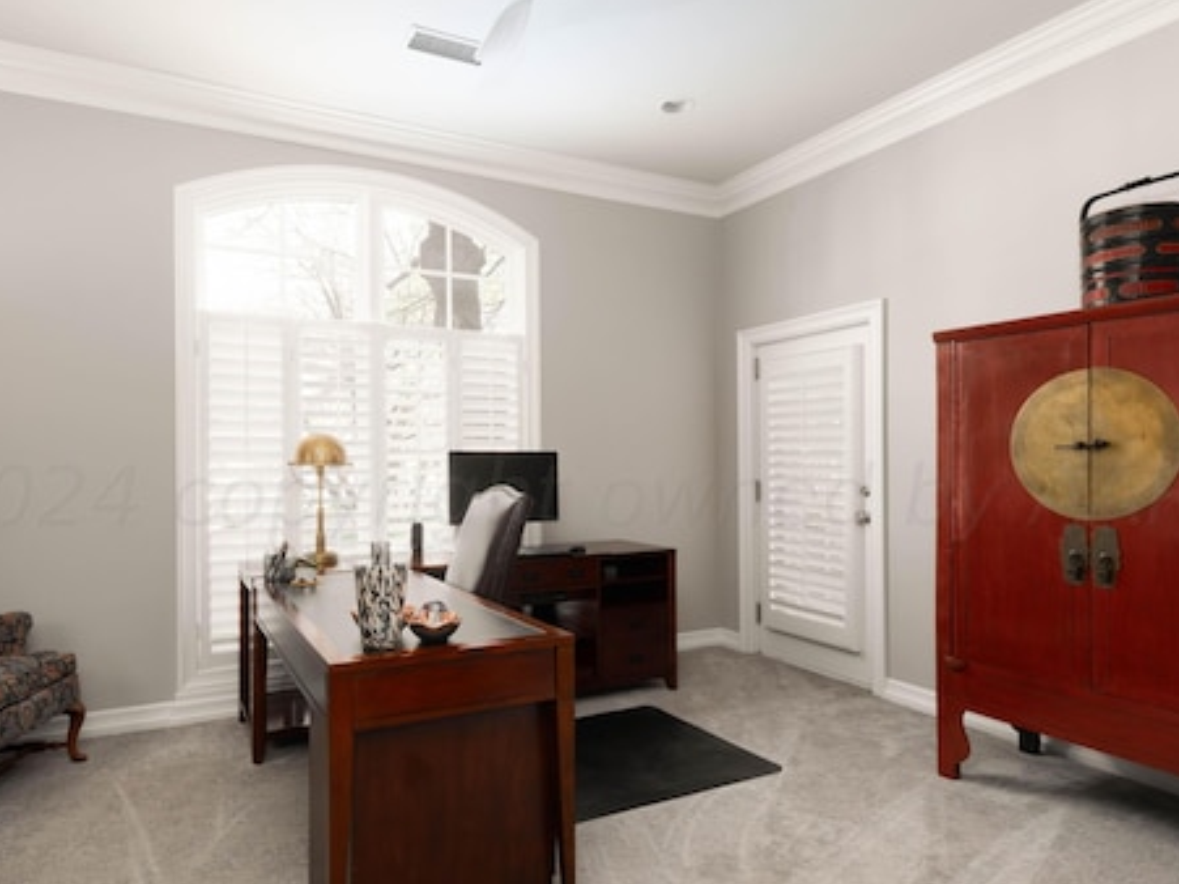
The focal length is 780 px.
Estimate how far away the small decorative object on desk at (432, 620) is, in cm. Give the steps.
Edge pixels: (403, 620), (460, 620)
True size ≈ 14.9 cm
Size in pixels = 460 - 403 = 57 px
Depth = focal length · true size / size in pixels = 780 · 14.9 / 57 = 203.9 cm
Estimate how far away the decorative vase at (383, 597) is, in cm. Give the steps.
Edge pixels: (381, 541), (379, 652)
True size ≈ 29.0 cm
Size in pixels = √((381 - 379)² + (652 - 541)²) = 111 px
Depth = focal length · true size / size in pixels = 780 · 29.0 / 111 = 203.8 cm
